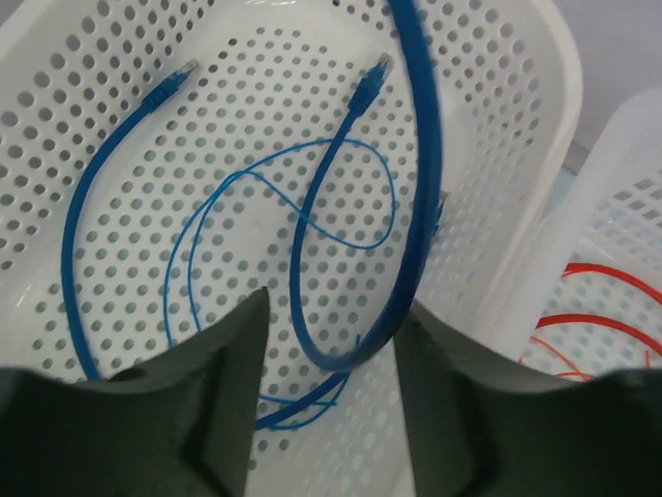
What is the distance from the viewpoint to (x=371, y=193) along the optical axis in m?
0.264

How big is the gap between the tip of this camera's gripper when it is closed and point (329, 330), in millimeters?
102

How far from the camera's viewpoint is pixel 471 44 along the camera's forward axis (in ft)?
0.801

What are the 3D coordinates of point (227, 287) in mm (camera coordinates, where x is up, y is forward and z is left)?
(-22, 243, 65)

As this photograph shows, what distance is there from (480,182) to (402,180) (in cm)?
5.0

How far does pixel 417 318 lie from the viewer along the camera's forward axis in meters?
0.111

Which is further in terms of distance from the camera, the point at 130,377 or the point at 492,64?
the point at 492,64

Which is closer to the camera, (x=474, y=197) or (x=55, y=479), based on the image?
(x=55, y=479)

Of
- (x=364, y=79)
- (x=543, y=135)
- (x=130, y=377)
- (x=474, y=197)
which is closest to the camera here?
(x=130, y=377)

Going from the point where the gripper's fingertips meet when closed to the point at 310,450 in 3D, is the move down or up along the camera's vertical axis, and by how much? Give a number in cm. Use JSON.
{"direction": "down", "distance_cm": 9.8}

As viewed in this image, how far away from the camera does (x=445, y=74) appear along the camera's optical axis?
270 mm

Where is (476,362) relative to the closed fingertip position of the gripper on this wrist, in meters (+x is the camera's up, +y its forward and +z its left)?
(-0.005, -0.068, -0.031)

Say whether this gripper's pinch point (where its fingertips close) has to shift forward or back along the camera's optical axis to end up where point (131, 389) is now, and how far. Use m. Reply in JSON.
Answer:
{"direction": "back", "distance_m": 0.091}

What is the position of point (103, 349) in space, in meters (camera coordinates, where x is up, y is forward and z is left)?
(-0.056, 0.229, 0.132)

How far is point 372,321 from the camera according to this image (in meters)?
0.252

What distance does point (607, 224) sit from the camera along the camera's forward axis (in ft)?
0.859

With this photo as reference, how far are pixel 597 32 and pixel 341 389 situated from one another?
0.253 meters

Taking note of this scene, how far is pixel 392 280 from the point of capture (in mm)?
257

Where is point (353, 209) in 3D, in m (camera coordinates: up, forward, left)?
(0.027, 0.261, -0.012)

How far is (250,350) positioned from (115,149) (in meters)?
0.195

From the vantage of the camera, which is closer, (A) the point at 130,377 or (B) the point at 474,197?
(A) the point at 130,377

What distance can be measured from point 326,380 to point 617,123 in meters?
0.197

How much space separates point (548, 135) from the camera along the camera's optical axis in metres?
0.201

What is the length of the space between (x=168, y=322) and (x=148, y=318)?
0.011 m

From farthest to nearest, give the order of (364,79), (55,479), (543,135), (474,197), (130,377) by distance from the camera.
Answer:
(364,79) → (474,197) → (543,135) → (130,377) → (55,479)

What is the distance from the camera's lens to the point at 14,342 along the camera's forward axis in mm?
222

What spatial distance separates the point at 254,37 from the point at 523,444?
0.935 feet
